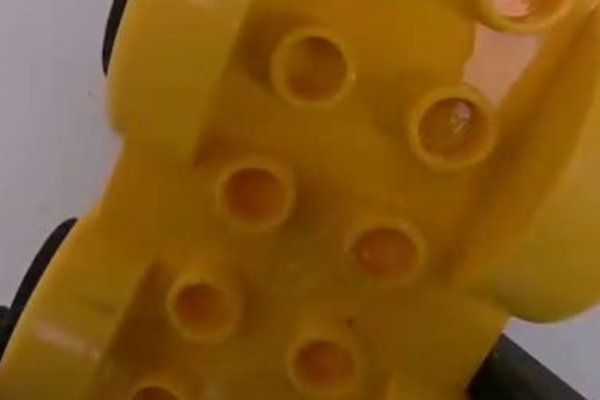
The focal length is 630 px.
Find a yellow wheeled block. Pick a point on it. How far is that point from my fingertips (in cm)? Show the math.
Where the fingertips would meet: pixel (220, 343), depth ≈ 9.5 cm
Yellow wheeled block: pixel (412, 103), depth ≈ 6.8 cm
Ahead = object depth − fingertip depth = 6.8 − 9.5 = -2.7 cm
Right of the fingertips ≈ 2.1 cm
Down from the fingertips ≈ -3.6 cm
Straight-line distance = √(ahead² + right² + down²) = √((-2.7)² + 2.1² + (-3.6)²) = 5.0 cm
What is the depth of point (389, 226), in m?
0.069
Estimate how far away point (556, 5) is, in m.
0.063
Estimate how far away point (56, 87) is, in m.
0.135
